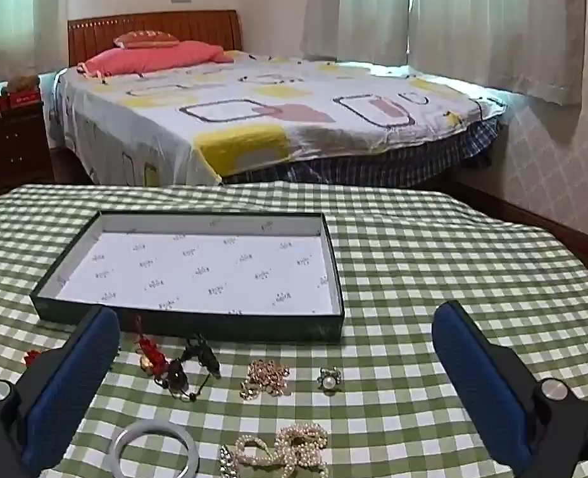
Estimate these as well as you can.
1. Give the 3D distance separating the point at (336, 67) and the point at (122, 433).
2.09 m
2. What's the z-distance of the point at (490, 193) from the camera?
1.72 m
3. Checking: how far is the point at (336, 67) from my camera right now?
2.00 m
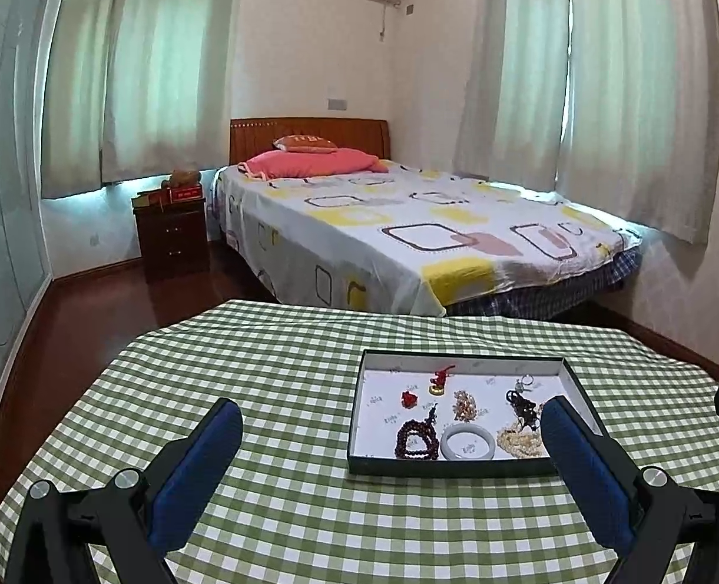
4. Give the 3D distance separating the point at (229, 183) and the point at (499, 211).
1.51 m
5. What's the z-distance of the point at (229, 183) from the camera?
2.00 m
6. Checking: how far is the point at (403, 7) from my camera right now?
2.41 m
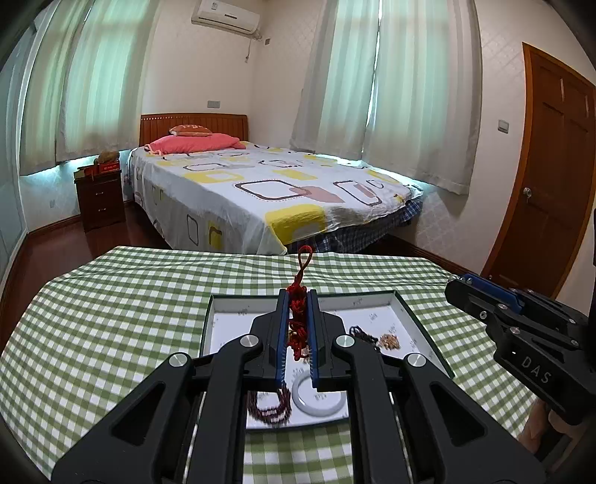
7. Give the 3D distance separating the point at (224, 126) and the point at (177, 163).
1.51 m
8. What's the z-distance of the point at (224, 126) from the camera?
2.41 m
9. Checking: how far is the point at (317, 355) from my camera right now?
0.07 m
